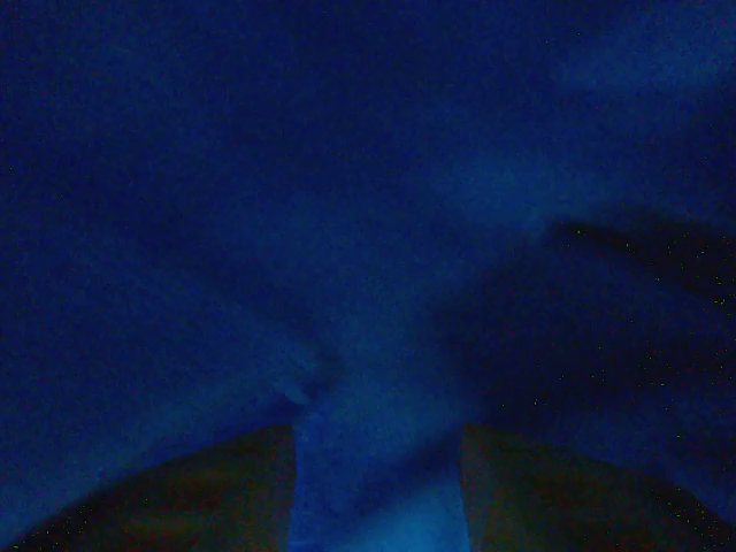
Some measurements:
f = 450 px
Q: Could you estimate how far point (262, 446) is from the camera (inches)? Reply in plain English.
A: 3.1 inches or so.
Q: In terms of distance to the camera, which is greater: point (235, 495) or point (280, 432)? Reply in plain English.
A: Point (280, 432) is the more distant one.
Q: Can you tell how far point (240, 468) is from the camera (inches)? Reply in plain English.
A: Roughly 2.8 inches from the viewpoint.
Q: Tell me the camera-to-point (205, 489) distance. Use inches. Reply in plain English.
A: Point (205, 489) sits about 2.8 inches away.
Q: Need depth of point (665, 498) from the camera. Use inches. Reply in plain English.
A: The camera is 2.4 inches from point (665, 498).
